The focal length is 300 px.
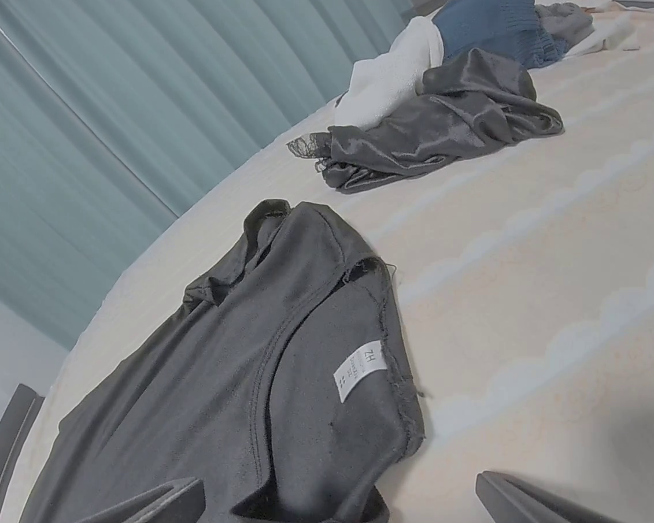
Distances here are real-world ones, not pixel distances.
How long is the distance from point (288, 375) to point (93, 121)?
1.84 m

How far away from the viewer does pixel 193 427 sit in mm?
169

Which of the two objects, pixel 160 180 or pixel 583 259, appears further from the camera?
pixel 160 180

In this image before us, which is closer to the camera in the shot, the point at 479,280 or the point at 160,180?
the point at 479,280

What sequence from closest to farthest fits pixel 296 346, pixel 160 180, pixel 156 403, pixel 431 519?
pixel 431 519 < pixel 296 346 < pixel 156 403 < pixel 160 180

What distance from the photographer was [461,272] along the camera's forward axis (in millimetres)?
153

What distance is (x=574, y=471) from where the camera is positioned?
0.06 m

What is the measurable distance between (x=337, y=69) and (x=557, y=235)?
155.2cm

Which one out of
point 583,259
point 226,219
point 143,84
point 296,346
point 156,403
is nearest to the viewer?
point 583,259

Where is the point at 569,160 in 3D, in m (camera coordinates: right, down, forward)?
(0.162, -0.077, 0.170)

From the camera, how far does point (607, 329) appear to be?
87 millimetres

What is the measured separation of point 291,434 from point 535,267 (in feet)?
0.46

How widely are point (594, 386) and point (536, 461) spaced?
3.5 cm

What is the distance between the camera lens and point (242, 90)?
137.6cm

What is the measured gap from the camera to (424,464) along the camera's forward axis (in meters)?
0.09

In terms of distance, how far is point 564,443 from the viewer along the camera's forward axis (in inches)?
2.74

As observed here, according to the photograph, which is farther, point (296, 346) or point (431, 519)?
point (296, 346)

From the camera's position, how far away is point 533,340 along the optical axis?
4.08 inches

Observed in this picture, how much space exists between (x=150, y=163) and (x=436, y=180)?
1.67 metres

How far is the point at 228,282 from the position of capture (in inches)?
11.43

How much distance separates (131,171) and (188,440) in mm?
1737

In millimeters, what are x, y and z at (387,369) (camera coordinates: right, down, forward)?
(26, 45, 120)

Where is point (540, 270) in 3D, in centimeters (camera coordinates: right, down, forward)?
(10.2, 0.0, 12.5)
